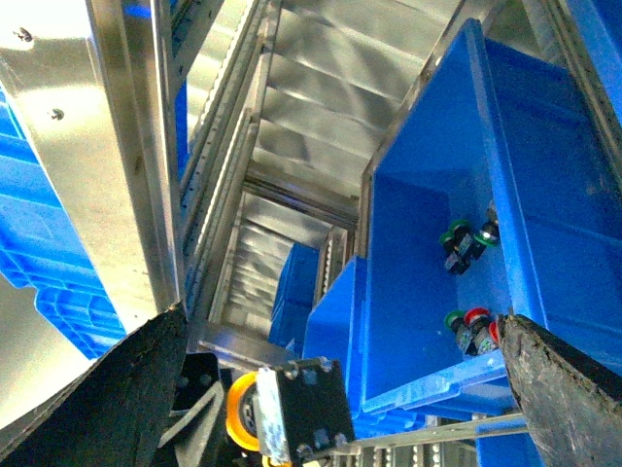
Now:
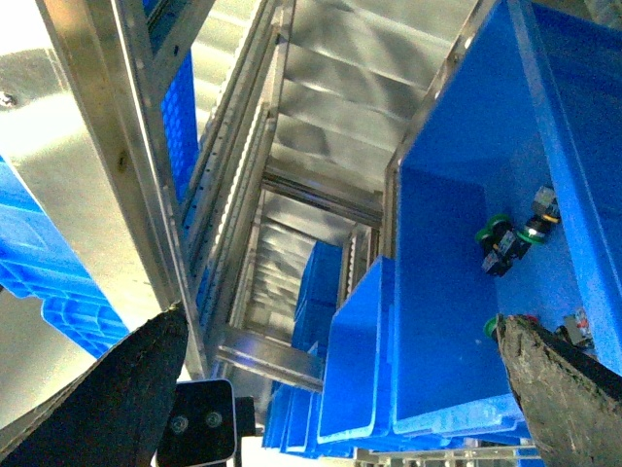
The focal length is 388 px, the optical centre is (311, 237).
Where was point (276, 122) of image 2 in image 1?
[258, 127]
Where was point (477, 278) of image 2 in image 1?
[440, 276]
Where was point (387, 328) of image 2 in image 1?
[359, 321]
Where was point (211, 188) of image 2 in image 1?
[199, 189]
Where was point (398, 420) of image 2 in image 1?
[367, 400]
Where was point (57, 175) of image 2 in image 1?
[82, 175]
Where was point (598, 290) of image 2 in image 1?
[520, 277]
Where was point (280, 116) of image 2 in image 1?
[262, 121]
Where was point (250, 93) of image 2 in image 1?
[235, 100]
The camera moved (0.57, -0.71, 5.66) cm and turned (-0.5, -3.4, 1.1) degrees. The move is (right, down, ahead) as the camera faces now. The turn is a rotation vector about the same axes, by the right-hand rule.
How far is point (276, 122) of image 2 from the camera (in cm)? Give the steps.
In image 1: (258, 127)
Lens distortion: small
With the camera's turn undone = (258, 127) rotated by (0.5, 3.4, -1.1) degrees = (279, 125)
Parallax in x = 279 - 276 = 3 px, too small to triangulate
Depth by eye ≈ 137.1 cm
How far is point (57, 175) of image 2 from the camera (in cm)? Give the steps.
In image 1: (82, 175)
Lens distortion: small
With the camera's turn undone = (82, 175) rotated by (0.5, 3.4, -1.1) degrees = (111, 178)
Parallax in x = 111 - 57 = 54 px
Pixels from centre = 111 - 311 = -200 px
Depth = (focal length · move right - pixels from centre · move ahead) / parallax = (388 · 0.57 - (-200) · 5.66) / 54 = (221.16 - (-1132)) / 54 = 1353.16 / 54 = 25.1 cm
